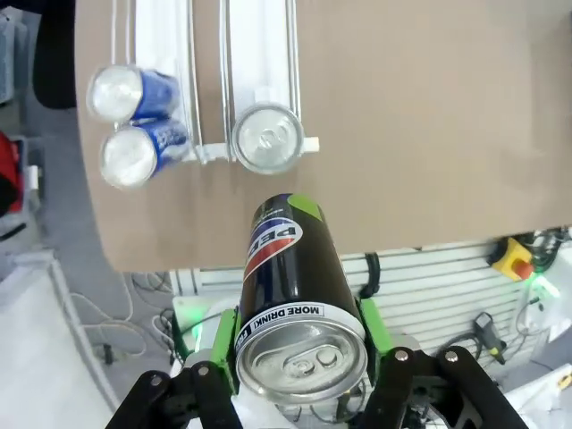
Q: Quick one: depth of the can seen at 293,295?
A: 6cm
B: 12cm
A: B: 12cm
Q: Quick one: depth of point 472,147?
A: 21cm
B: 41cm
A: B: 41cm
Q: Point 542,234: less than 95cm from camera?
A: Yes
B: No
A: A: Yes
Q: Between point 330,409 and the can seen at 293,295, what's the distance?
A: 76cm
B: 679cm
C: 157cm
D: 327cm
A: A: 76cm
Q: Point 330,409 and point 389,363: which is further from the camera?
A: point 389,363
B: point 330,409
A: B: point 330,409
Q: How far off is point 525,237 from whoever took this picture?
A: 62cm
B: 38cm
C: 23cm
D: 102cm
A: A: 62cm
Q: Tell me how far into the scene point 71,391 sits, measured from the camera.
A: 30cm
B: 79cm
C: 128cm
D: 49cm
A: C: 128cm
Q: How far off is point 84,148 from whoever took this picture?
A: 17cm
B: 35cm
C: 161cm
D: 75cm
A: B: 35cm
